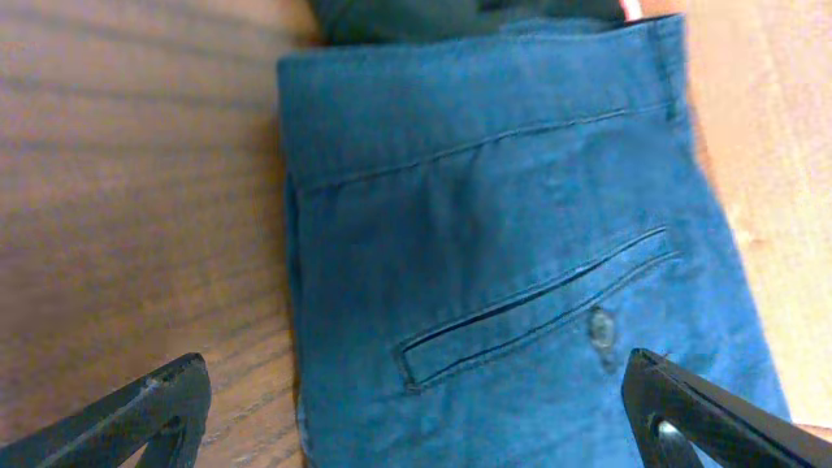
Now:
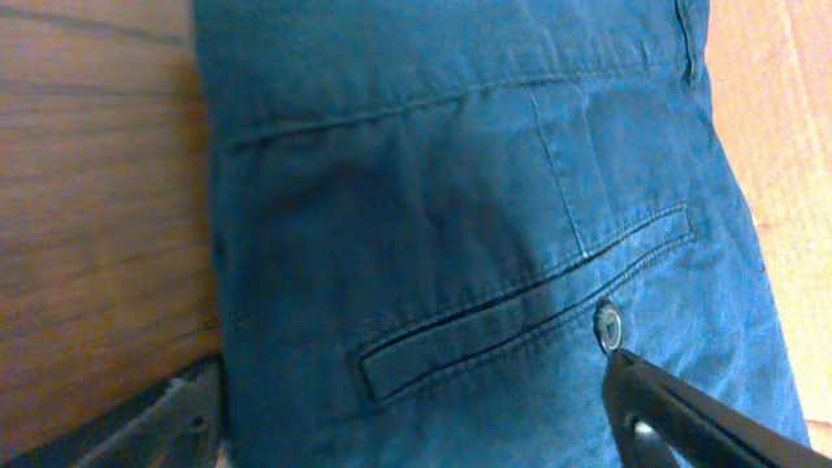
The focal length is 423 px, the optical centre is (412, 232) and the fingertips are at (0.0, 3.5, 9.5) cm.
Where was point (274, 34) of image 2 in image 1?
[339, 109]
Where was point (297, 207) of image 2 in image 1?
[353, 234]
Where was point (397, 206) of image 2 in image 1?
[429, 232]
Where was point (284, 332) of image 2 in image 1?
[347, 331]
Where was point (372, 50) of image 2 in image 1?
[409, 115]
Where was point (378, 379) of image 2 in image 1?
[416, 367]
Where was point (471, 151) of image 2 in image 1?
[485, 188]
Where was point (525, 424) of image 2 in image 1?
[532, 404]
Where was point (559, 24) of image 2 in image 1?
[558, 81]
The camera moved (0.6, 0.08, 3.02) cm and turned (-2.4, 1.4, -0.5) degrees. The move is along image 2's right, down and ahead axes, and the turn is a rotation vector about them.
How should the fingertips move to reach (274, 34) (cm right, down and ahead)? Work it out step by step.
Match in image 1: (339, 109)
Lens distortion: small
With the camera's turn undone = (339, 109) rotated by (2.4, -1.4, 0.5) degrees = (328, 88)
Shift in x = 328 - 274 = 54 px
Pixels from centre = 328 - 412 = -84 px
Depth = (focal length × move right - pixels from centre × move ahead) / shift = (423 × 0.6 - (-84) × 3.02) / 54 = (253.8 - (-253.68)) / 54 = 507.48 / 54 = 9.4 cm
Right of the camera = (x - centre x) × depth / focal length = (274 - 412) × 9.4 / 423 = -3.1 cm
Down from the camera = (y - centre y) × depth / focal length = (34 - 232) × 9.4 / 423 = -4.4 cm
Offset = (right, down, depth) - fingertips = (-3.1, -4.4, 9.4) - (0.0, 3.5, 9.5) = (-3.1, -7.9, -0.1) cm
Would the fingertips close on that exact spot? no
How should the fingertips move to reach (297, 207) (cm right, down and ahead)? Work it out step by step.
Match in image 1: (353, 234)
Lens distortion: small
With the camera's turn undone = (353, 234) rotated by (2.4, -1.4, 0.5) degrees = (342, 216)
Shift in x = 342 - 297 = 45 px
Pixels from centre = 342 - 412 = -70 px
Depth = (focal length × move right - pixels from centre × move ahead) / shift = (423 × 0.6 - (-70) × 3.02) / 45 = (253.8 - (-211.4)) / 45 = 465.2 / 45 = 10.3 cm
Right of the camera = (x - centre x) × depth / focal length = (297 - 412) × 10.3 / 423 = -2.8 cm
Down from the camera = (y - centre y) × depth / focal length = (207 - 232) × 10.3 / 423 = -0.6 cm
Offset = (right, down, depth) - fingertips = (-2.8, -0.6, 10.3) - (0.0, 3.5, 9.5) = (-2.8, -4.1, 0.8) cm
Would the fingertips close on that exact spot? no
